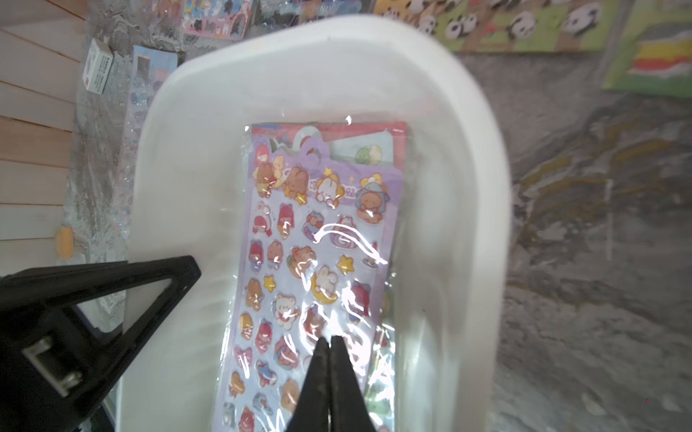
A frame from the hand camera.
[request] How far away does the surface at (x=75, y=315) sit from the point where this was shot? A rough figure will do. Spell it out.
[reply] eleven centimetres
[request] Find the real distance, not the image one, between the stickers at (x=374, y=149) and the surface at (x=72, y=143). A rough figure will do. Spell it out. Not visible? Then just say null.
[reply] fifty-three centimetres
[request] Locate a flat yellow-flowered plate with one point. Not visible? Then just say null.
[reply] null
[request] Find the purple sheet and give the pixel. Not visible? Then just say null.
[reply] (x=299, y=243)
